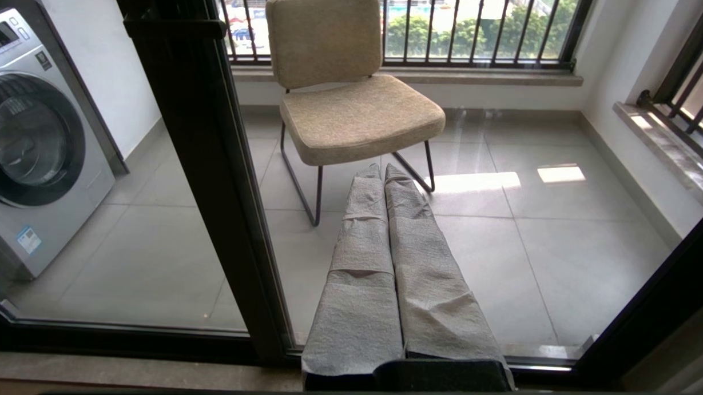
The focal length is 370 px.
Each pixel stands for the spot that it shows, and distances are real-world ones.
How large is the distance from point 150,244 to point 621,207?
1.98 m

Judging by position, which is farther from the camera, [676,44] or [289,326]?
[676,44]

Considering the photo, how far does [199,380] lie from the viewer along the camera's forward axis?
106.9 cm

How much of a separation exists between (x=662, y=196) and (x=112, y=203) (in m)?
2.33

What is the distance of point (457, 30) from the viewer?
76.57 inches

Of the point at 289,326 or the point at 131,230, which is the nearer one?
the point at 289,326

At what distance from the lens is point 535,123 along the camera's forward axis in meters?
2.02

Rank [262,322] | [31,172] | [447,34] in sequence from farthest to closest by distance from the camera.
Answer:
[447,34] → [31,172] → [262,322]

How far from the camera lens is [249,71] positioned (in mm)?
2061

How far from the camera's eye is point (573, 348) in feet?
3.69

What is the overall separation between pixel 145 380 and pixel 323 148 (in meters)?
0.90

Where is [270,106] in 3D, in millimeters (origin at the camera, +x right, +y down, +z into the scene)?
(-467, -521, 2163)

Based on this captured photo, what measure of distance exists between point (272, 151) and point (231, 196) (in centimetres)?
130.1

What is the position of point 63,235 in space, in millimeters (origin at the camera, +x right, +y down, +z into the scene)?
(-1129, 148, 1453)

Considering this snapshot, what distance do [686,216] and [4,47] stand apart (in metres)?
2.42

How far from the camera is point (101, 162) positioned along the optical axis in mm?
1642

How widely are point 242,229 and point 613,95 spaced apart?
1.93 m

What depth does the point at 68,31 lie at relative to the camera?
1468 millimetres

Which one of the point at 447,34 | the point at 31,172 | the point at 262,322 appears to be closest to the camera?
the point at 262,322

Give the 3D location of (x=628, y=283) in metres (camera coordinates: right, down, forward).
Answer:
(0.991, 0.307, 1.323)

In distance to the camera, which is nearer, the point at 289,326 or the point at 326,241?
the point at 289,326

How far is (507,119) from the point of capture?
6.757 feet

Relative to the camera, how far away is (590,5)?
6.018ft
